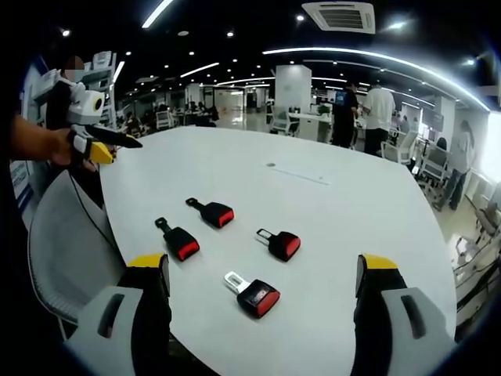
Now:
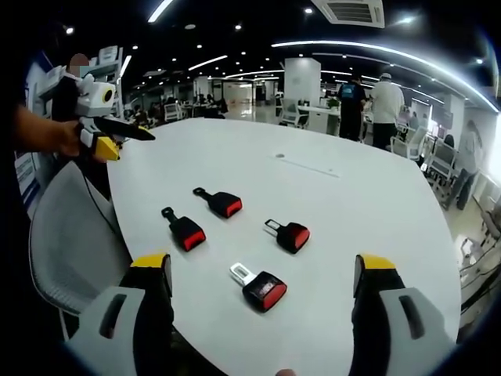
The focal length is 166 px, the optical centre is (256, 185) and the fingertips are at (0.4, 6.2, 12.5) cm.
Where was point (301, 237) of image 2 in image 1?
[292, 246]
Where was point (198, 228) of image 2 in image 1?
[192, 238]
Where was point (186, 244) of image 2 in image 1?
[181, 254]
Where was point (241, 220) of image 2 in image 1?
[233, 230]
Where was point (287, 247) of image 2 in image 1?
[279, 255]
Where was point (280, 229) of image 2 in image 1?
[272, 238]
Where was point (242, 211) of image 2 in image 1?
[234, 221]
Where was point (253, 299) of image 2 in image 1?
[248, 306]
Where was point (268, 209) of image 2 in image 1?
[259, 217]
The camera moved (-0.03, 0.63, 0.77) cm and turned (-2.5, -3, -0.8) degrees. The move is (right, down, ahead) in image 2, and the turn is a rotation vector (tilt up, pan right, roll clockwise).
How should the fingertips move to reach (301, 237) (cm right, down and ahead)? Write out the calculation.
In image 1: (292, 246)
Lens distortion: small
With the camera's turn undone = (292, 246) rotated by (2.5, 3, 0.8) degrees = (300, 239)
Shift in y = 239 - 237 = 2 px, too small to triangulate
Depth by eye ≈ 27.9 cm
Right of the camera ≈ 8.2 cm
Down from the camera ≈ 9.4 cm
From the fingertips = (right, down, depth) - fingertips = (8.2, 9.4, 27.9) - (0.4, 6.2, 12.5) = (7.8, 3.2, 15.4) cm
Would the fingertips close on that exact spot? no
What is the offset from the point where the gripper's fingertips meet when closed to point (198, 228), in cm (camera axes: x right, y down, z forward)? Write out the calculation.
In image 1: (192, 238)
Lens distortion: small
With the camera's turn undone = (192, 238) rotated by (2.5, 3, 0.8) degrees = (202, 228)
Shift in x = 202 - 198 = 4 px, too small to triangulate
Depth by eye ≈ 29.4 cm
Right of the camera ≈ -10.9 cm
Down from the camera ≈ 8.2 cm
From the fingertips = (right, down, depth) - fingertips = (-10.9, 8.2, 29.4) - (0.4, 6.2, 12.5) = (-11.3, 2.0, 16.9) cm
Would the fingertips close on that exact spot? no
